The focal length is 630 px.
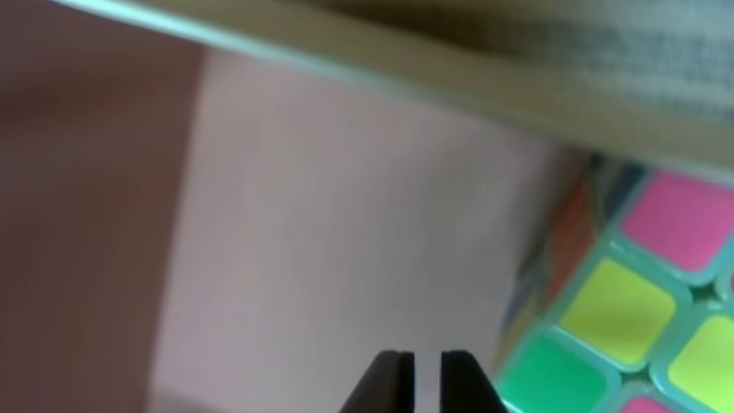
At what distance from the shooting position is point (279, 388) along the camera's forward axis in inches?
7.70

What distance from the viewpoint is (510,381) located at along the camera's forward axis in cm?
11.0

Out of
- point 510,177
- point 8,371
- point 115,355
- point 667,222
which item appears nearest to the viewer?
point 667,222

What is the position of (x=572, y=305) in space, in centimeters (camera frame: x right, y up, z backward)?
(3.4, -1.6, -10.3)

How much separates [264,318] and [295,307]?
0.036 feet

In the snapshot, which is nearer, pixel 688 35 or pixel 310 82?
pixel 688 35

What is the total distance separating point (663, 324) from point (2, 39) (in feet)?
0.38

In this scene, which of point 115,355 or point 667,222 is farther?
point 115,355

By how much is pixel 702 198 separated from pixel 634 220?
11 mm

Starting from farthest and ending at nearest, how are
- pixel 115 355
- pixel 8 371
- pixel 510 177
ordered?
pixel 115 355 → pixel 510 177 → pixel 8 371

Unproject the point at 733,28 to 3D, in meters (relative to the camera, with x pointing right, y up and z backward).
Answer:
(0.085, 0.041, -0.137)

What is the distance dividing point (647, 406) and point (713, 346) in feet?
0.05

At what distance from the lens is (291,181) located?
177 millimetres

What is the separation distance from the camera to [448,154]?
16.2cm

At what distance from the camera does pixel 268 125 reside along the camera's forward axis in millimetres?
175

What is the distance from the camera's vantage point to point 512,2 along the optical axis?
0.15 m

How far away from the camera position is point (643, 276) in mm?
99

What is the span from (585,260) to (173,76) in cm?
10.9

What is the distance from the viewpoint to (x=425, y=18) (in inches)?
6.17

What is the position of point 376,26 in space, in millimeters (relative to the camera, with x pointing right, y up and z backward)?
(3, 47, -161)

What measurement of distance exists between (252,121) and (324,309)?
57mm

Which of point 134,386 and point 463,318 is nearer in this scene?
point 463,318

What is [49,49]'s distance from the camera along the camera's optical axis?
0.11m
